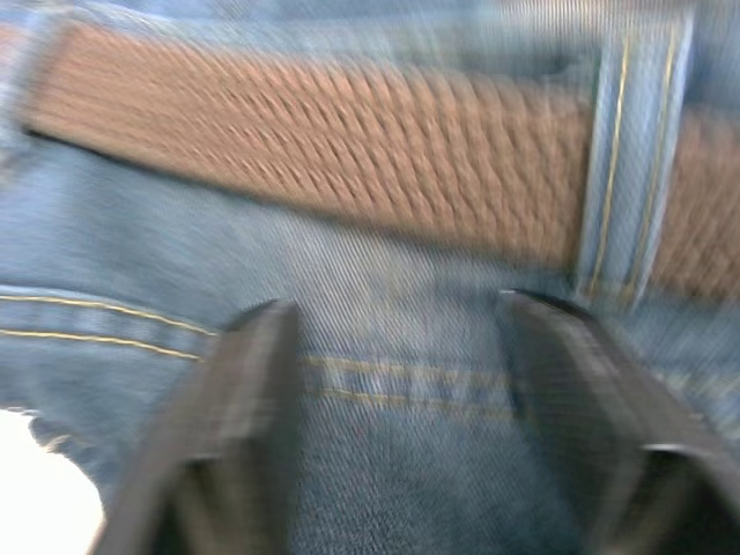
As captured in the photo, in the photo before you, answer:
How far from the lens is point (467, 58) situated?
0.325 ft

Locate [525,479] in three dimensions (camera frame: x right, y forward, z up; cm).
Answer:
(3.0, 8.5, -4.0)

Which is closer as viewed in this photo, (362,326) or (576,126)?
(576,126)

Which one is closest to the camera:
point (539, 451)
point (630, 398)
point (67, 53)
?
point (630, 398)

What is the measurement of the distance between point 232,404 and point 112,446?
60 millimetres

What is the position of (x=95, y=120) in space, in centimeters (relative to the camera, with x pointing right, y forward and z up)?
(-7.0, 11.7, 3.9)

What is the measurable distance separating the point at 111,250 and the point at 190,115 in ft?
0.125

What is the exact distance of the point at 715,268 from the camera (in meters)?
0.078

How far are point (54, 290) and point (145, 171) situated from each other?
36 mm

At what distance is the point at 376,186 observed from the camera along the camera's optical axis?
0.094 m

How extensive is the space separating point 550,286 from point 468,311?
17 millimetres

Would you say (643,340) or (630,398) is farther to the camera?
(643,340)

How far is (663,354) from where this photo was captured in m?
0.085

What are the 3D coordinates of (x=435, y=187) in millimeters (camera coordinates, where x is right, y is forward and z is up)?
(13, 89, 16)

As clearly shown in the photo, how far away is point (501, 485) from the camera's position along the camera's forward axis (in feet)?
0.283

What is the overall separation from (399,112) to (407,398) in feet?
0.191

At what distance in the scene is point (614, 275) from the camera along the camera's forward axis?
81 millimetres

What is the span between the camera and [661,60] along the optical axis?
7.3 centimetres

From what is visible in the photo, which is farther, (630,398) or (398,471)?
(398,471)

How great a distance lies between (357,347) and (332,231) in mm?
27

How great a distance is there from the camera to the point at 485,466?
8.8cm

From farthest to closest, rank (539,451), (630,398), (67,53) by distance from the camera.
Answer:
(67,53) > (539,451) > (630,398)

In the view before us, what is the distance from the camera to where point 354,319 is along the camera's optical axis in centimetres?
10.1
